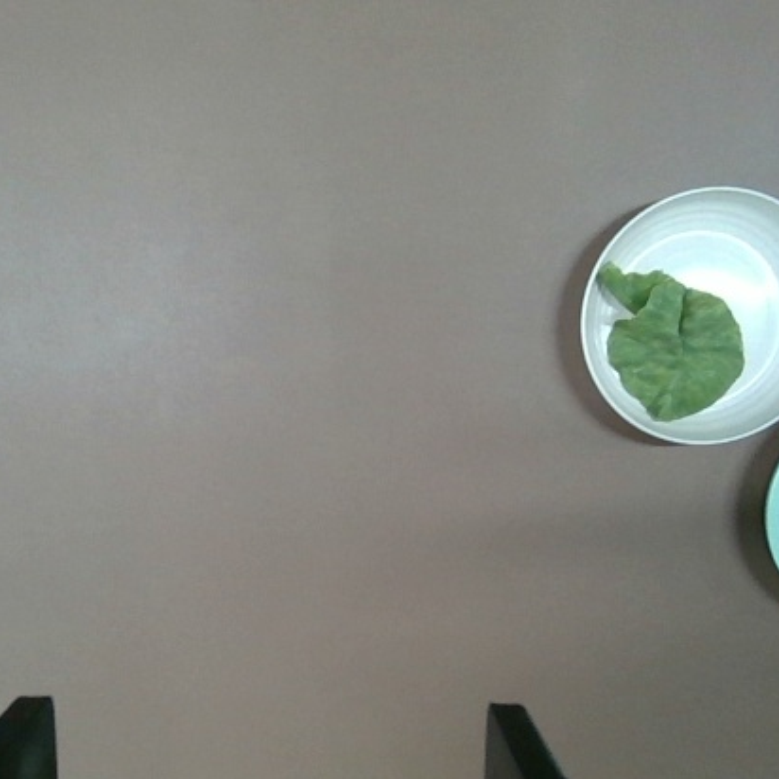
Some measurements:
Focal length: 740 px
Input: Is the horizontal gap from the lettuce to the right edge bigger than half the image width?
Output: No.
Input: If this photo were placed immediately to the left of another photo, would the lettuce be closer to the join than to this photo's outer edge?
Output: Yes.
